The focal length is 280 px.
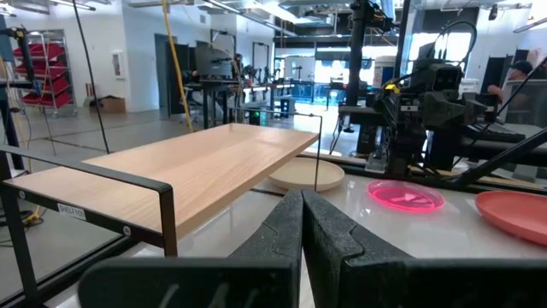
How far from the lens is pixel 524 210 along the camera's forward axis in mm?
536

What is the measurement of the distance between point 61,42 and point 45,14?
1.741 feet

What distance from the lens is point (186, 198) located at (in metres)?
0.234

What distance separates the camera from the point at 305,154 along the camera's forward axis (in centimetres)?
85.7

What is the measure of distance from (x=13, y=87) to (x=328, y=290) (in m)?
2.968

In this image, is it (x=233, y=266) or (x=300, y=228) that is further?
(x=300, y=228)

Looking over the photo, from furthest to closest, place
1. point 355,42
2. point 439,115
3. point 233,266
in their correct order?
point 355,42, point 439,115, point 233,266

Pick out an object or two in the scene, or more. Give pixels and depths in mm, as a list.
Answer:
- shelf (197, 167): 312 mm
- small white sticker (73, 210): 216 mm

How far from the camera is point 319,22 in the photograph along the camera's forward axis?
492.3 cm

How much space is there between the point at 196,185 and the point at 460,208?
55.0 centimetres

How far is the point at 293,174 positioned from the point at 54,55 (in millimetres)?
6678

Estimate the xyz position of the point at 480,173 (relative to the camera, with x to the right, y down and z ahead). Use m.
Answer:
(0.480, 0.038, 0.642)

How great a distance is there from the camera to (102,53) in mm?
5527

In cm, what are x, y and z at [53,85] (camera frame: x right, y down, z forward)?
(-433.4, -139.6, 533.0)

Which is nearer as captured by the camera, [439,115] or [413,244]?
[413,244]

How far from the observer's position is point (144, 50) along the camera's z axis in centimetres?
565.5

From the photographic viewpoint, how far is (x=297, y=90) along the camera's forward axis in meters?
4.769

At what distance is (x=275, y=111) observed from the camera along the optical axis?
4822 millimetres
